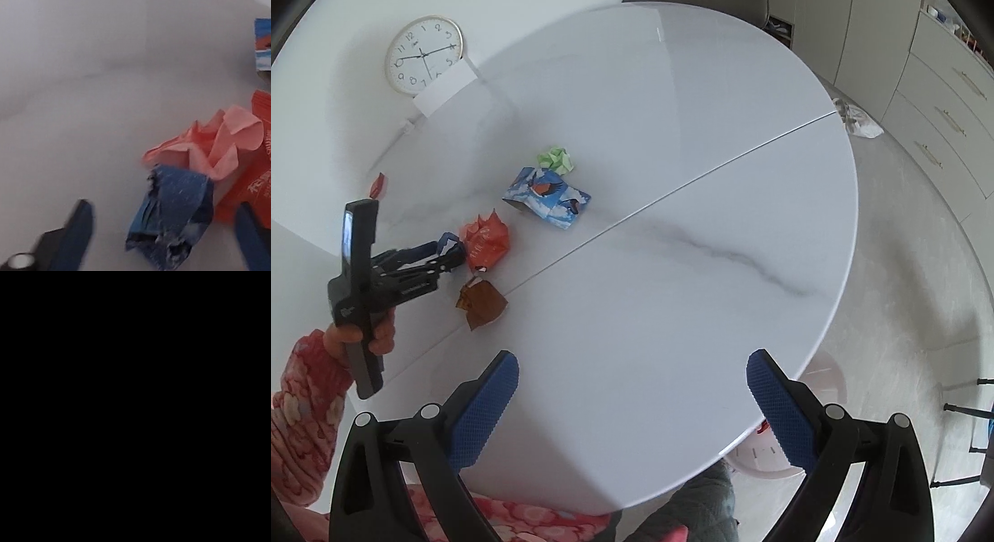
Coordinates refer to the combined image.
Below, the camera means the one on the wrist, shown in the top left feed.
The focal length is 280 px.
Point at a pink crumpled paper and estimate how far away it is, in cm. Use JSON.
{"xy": [213, 140], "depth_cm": 13.5}
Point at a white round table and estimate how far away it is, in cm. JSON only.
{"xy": [32, 72], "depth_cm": 16.9}
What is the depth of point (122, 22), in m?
0.19
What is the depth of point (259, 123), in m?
0.13
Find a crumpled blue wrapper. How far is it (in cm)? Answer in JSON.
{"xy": [168, 231], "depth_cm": 10.7}
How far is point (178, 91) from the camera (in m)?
0.17
